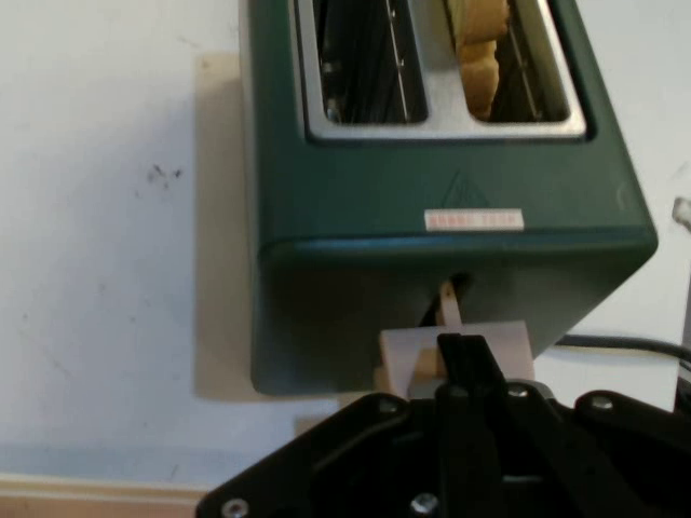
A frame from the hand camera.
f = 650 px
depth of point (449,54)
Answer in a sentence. The distance from the camera to point (449,54) is 22.3 centimeters.
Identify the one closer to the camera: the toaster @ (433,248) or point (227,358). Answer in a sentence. Out of the toaster @ (433,248) and point (227,358), closest to the camera is the toaster @ (433,248).
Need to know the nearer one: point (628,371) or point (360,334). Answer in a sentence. Looking at point (628,371) and point (360,334), what sits nearer the lens is point (360,334).
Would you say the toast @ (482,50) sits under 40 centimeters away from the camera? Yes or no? Yes
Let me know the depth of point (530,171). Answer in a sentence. From where the picture was taken, point (530,171) is about 20.5 centimeters away.
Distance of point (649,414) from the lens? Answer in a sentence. In camera coordinates, point (649,414) has a depth of 13.4 centimeters.
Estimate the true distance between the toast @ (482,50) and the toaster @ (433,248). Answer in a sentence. The toaster @ (433,248) lies at a distance from the toast @ (482,50) of about 7.4 centimeters.
